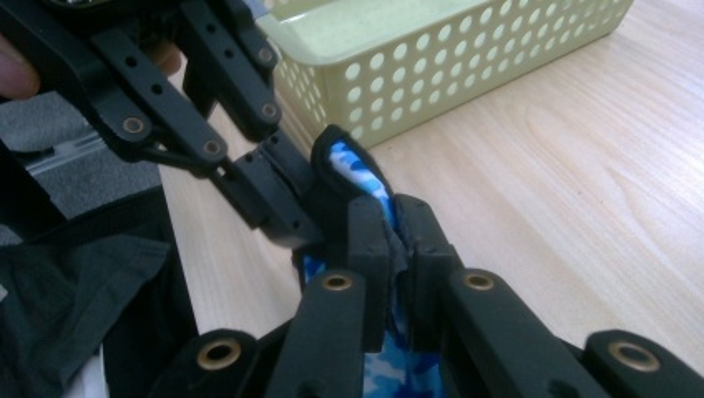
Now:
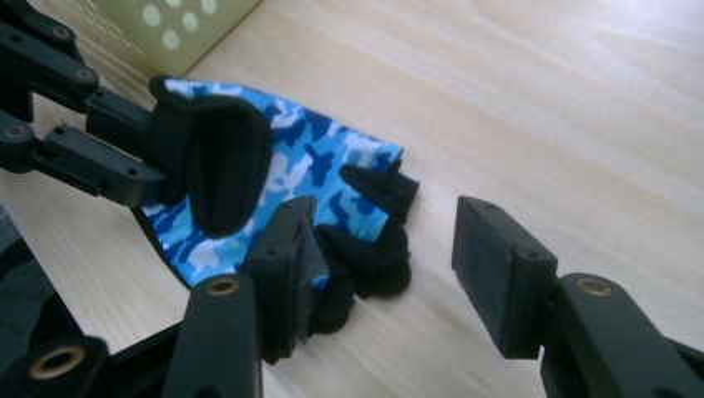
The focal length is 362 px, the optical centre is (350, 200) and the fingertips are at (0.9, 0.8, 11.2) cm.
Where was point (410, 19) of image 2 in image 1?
[564, 193]
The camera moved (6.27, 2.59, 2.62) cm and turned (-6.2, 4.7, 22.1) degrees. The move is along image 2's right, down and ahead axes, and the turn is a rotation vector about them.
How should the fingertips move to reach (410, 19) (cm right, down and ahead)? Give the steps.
Same point in image 1: (564, 193)
Lens distortion: small
Corrected for the turn = (564, 193) rotated by (6.2, -4.7, -22.1) degrees = (505, 83)
Disparity in x = 505 − 410 = 95 px
Pixels from centre = 505 − 350 = 155 px
Depth = (focal length × move right − pixels from centre × move ahead) / disparity = (362 × 6.27 − 155 × 2.62) / 95 = (2269.74 − 406.1) / 95 = 1863.64 / 95 = 19.6 cm
Right of the camera = (x − centre x) × depth / focal length = (410 − 350) × 19.6 / 362 = 3.2 cm
Down from the camera = (y − centre y) × depth / focal length = (19 − 200) × 19.6 / 362 = -9.8 cm
From the fingertips = (right, down, depth) − fingertips = (3.2, -9.8, 19.6) − (0.9, 0.8, 11.2) = (2.3, -10.6, 8.4) cm
Between the fingers? no
